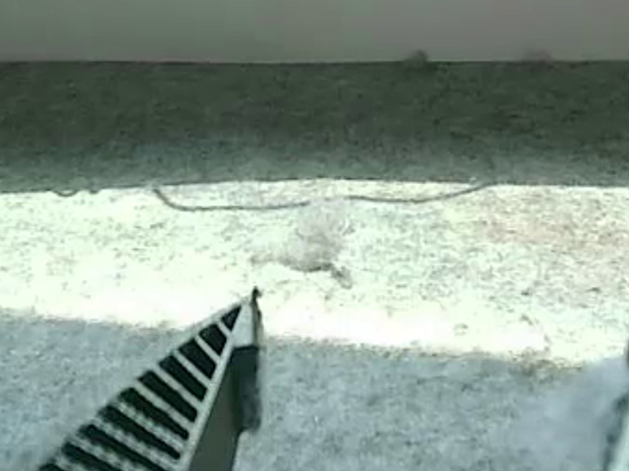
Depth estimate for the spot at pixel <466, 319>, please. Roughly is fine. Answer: 30 centimeters
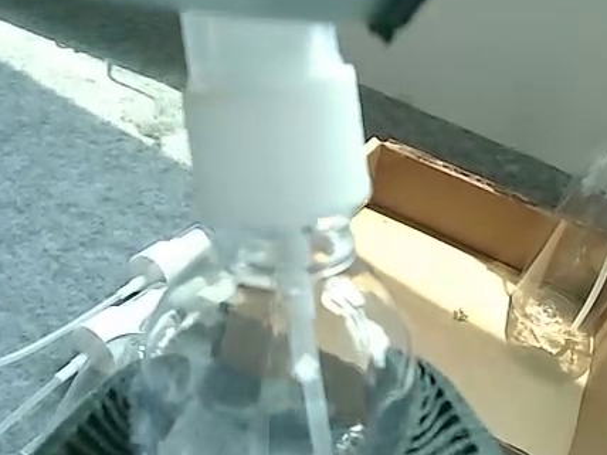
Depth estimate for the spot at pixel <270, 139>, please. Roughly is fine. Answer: 8 centimeters
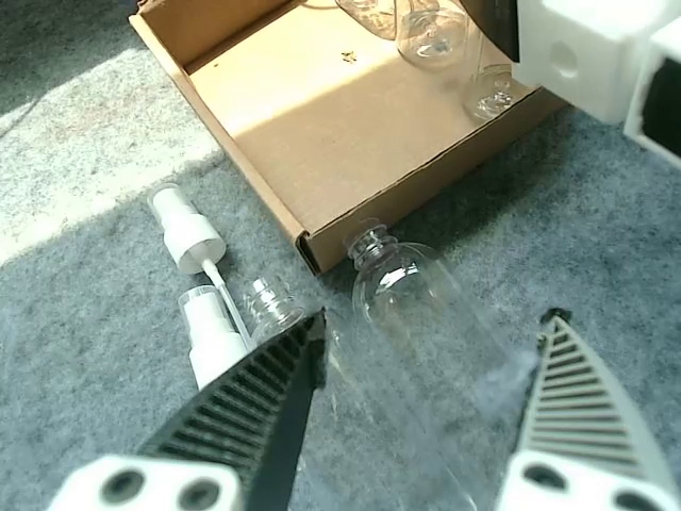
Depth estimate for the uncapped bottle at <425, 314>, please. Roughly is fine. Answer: 20 centimeters
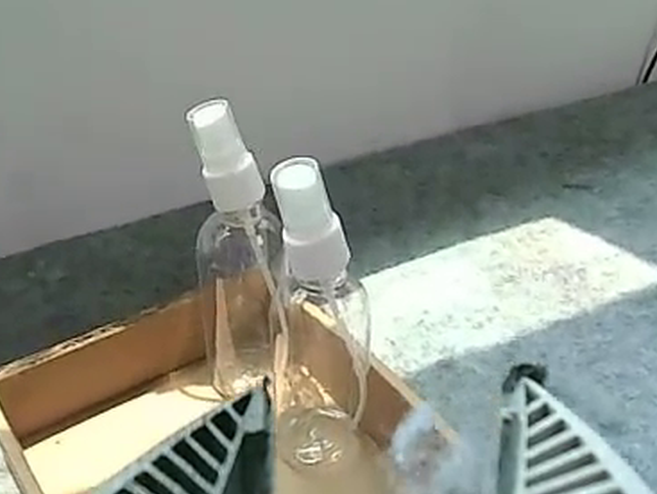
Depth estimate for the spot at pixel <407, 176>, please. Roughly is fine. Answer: 56 centimeters
